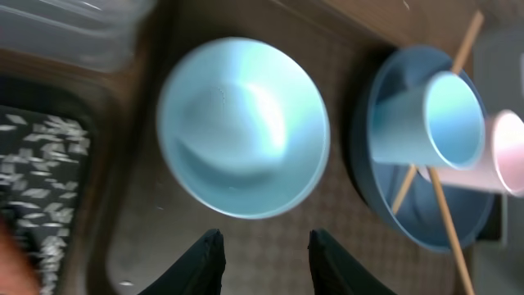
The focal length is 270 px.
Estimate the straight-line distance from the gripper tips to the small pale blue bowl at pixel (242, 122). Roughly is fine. Approximately 14 centimetres.
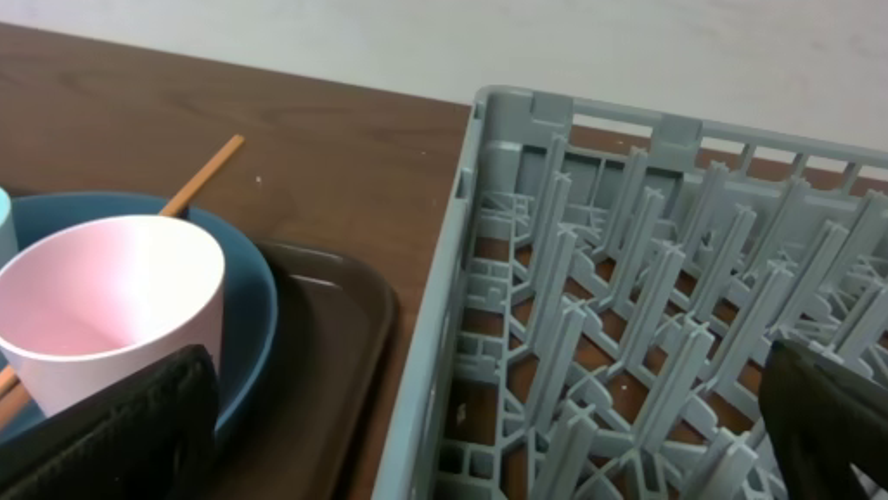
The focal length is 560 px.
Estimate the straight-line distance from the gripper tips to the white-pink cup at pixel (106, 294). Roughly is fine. Approximately 21 centimetres.
